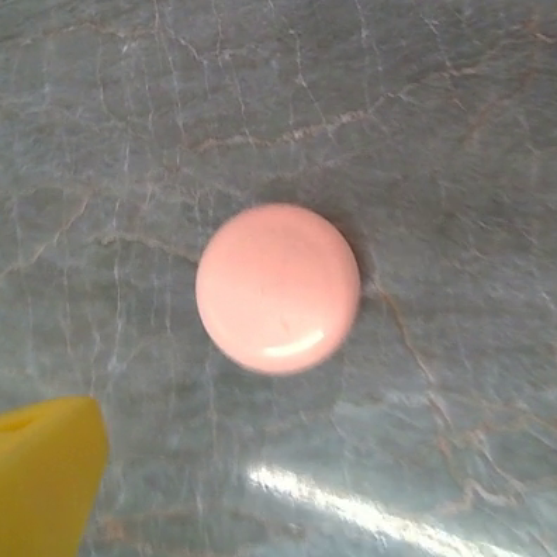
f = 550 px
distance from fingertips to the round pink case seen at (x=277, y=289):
0.067 m
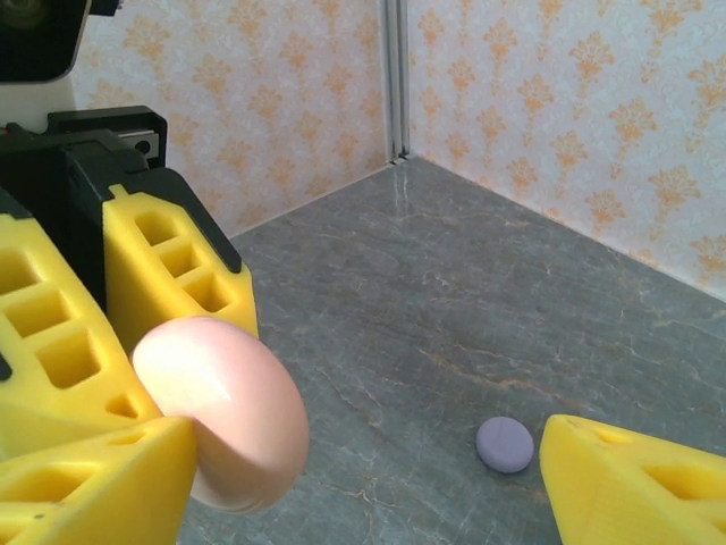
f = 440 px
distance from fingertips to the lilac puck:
0.340 m
